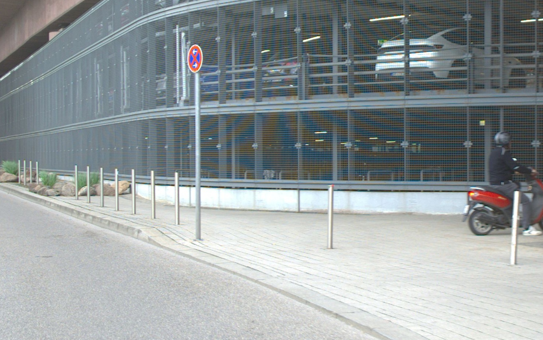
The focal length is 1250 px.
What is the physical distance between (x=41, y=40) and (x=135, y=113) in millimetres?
36472

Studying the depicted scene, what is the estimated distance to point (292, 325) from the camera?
416 inches

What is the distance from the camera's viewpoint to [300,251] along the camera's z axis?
1781 cm

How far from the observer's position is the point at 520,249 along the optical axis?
1754 cm

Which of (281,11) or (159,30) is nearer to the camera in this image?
(281,11)

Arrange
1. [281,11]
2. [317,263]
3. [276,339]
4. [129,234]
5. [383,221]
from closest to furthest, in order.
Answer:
[276,339], [317,263], [129,234], [383,221], [281,11]

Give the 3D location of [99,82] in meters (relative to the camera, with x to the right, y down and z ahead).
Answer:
(-6.14, -3.08, 44.73)

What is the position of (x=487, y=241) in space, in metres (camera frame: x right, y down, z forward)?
(3.30, 1.09, 19.13)

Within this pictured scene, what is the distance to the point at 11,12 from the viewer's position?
259 feet

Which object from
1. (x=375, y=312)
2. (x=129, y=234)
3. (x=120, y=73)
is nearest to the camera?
(x=375, y=312)

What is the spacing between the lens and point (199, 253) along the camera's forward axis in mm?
17323

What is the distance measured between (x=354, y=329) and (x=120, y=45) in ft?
101

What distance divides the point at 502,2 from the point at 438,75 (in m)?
4.49

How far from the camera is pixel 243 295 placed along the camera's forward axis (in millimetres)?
12952

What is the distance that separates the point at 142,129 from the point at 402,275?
917 inches

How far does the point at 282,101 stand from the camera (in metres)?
29.3

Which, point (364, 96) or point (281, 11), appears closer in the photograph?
point (364, 96)

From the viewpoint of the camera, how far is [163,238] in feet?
64.7

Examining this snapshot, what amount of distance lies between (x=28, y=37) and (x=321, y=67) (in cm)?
5385

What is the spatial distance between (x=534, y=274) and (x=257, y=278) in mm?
3114

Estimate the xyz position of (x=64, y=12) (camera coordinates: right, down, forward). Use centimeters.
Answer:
(-1026, -772, 6220)

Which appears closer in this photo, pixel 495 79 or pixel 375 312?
pixel 375 312

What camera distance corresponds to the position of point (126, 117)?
129ft
